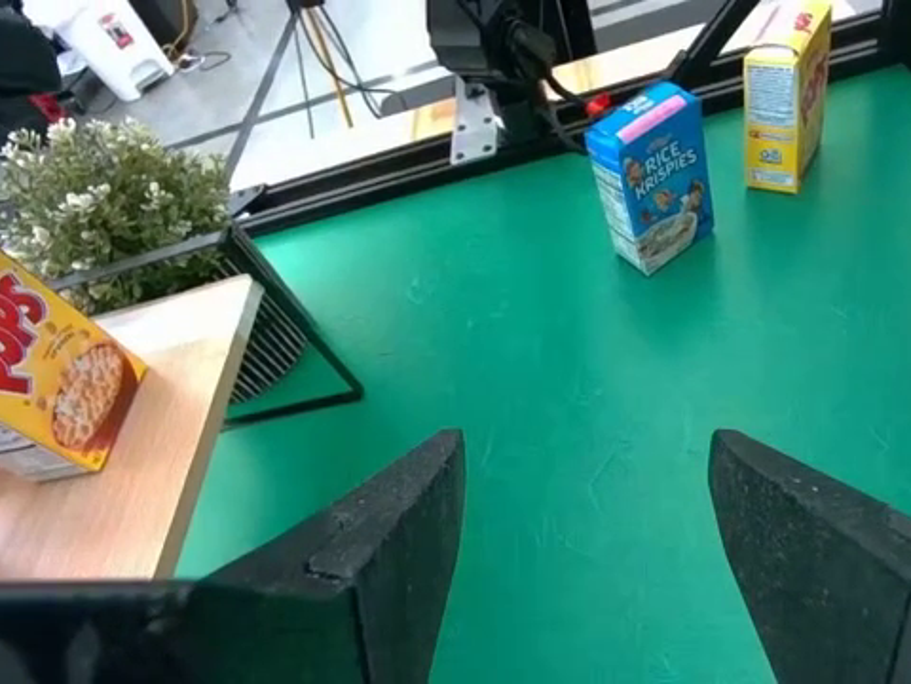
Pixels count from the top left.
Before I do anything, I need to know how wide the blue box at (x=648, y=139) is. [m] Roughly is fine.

About 0.08 metres.

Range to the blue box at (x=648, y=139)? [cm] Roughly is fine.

It's 41 centimetres away.

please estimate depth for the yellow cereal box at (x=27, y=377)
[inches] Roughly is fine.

That's 12 inches.

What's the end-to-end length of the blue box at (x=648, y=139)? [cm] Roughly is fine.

Best guess, 13 centimetres.

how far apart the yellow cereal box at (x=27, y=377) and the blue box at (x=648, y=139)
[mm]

Around 377 millimetres, point to point.

